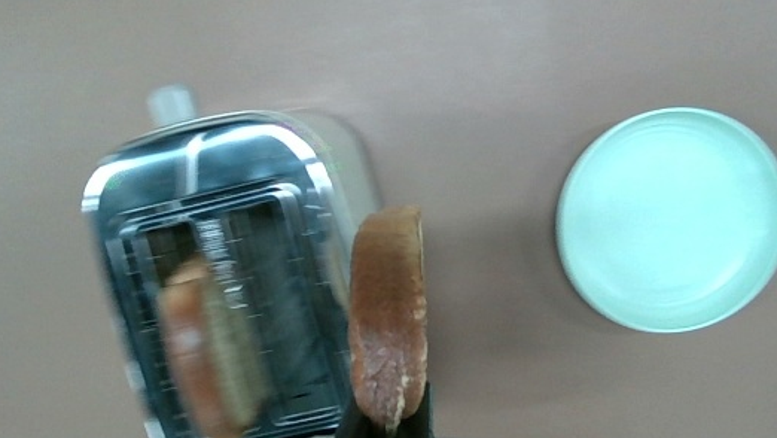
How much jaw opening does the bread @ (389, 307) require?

Around 19 mm

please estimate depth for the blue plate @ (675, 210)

Around 517 mm

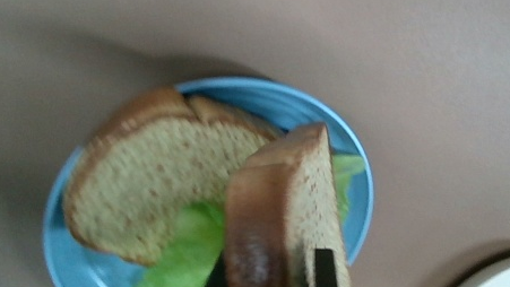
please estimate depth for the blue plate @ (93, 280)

Around 266 mm

